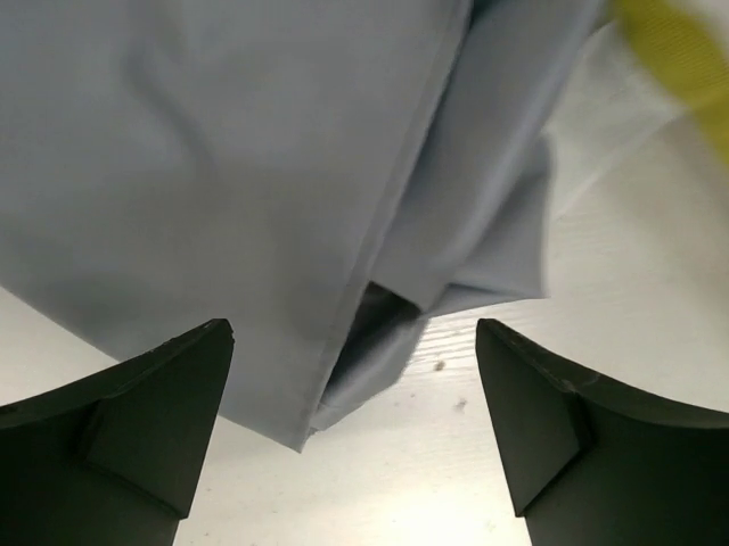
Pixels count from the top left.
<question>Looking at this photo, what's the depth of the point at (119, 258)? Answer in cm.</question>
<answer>18.2</answer>
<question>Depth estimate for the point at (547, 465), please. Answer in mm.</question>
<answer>91</answer>
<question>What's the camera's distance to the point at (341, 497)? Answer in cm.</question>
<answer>23.5</answer>
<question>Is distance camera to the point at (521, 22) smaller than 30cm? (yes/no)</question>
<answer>yes</answer>
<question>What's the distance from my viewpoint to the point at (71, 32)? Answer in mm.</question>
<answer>157</answer>
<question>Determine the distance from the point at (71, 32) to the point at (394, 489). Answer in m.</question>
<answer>0.248</answer>
